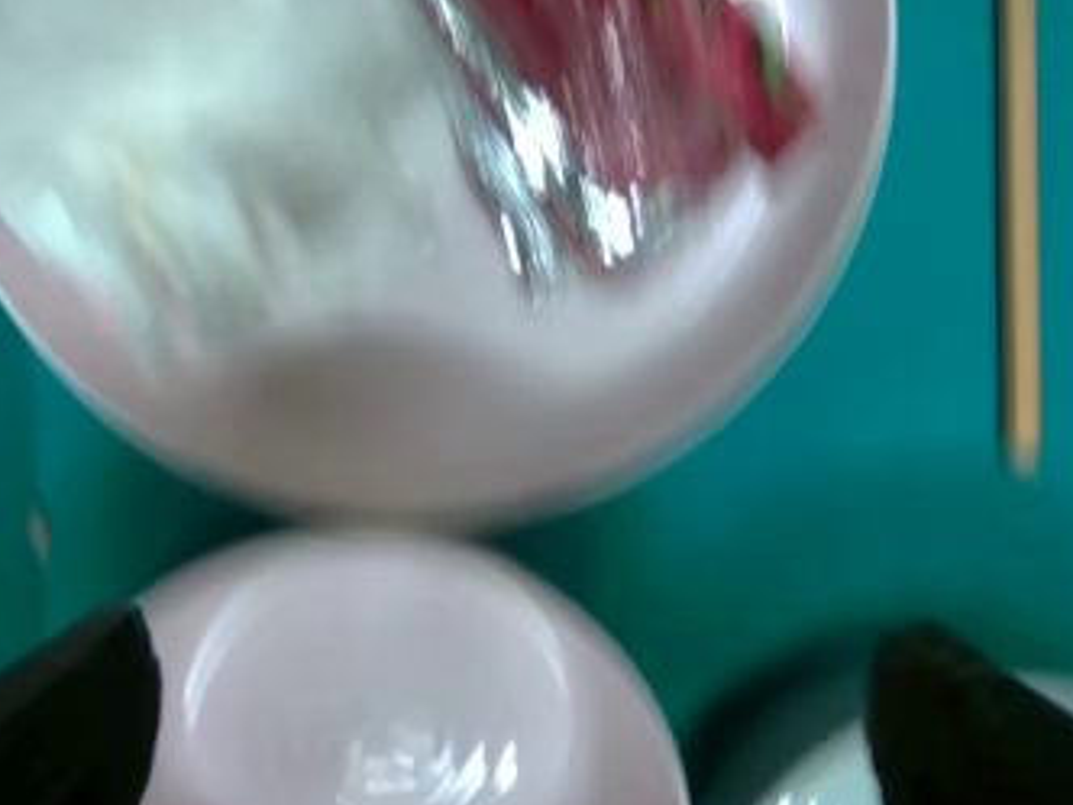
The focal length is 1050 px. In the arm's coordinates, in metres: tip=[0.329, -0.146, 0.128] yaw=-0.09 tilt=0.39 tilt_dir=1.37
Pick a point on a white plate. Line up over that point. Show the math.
White plate: at (476, 412)
Spot straight below the gripper: (489, 412)
Gap right in the image ~ -0.002 m
Gap up in the image ~ 0.000 m
Image right, in the arm's axes = (cos(yaw), sin(yaw)) = (cos(-0.09), sin(-0.09)) = (0.996, -0.090)
Image up, in the arm's axes = (-sin(yaw), cos(yaw)) = (0.090, 0.996)
Move = gap right * image right + gap up * image up = -0.002 * (0.996, -0.090) + 0.000 * (0.090, 0.996) = (-0.002, 0.000) m
Goal = tip + move = (0.329, -0.146) + (-0.002, 0.000) = (0.327, -0.146) m
Distance to move = sqrt((-0.002)**2 + 0.000**2) = 0.002 m
Lined up before the move (within 0.02 m)? 0.002 < 0.02, so yes
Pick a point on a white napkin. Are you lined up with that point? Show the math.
White napkin: at (176, 66)
Spot straight below the gripper: (489, 412)
Gap right in the image ~ -0.061 m
Gap up in the image ~ 0.069 m
Image right, in the arm's axes = (cos(yaw), sin(yaw)) = (cos(-0.09), sin(-0.09)) = (0.996, -0.090)
Image up, in the arm's axes = (-sin(yaw), cos(yaw)) = (0.090, 0.996)
Move = gap right * image right + gap up * image up = -0.061 * (0.996, -0.090) + 0.069 * (0.090, 0.996) = (-0.055, 0.074) m
Goal = tip + move = (0.329, -0.146) + (-0.055, 0.074) = (0.274, -0.072) m
Distance to move = sqrt((-0.055)**2 + 0.074**2) = 0.092 m
Lined up (within 0.02 m)? 0.092 >= 0.02, so no
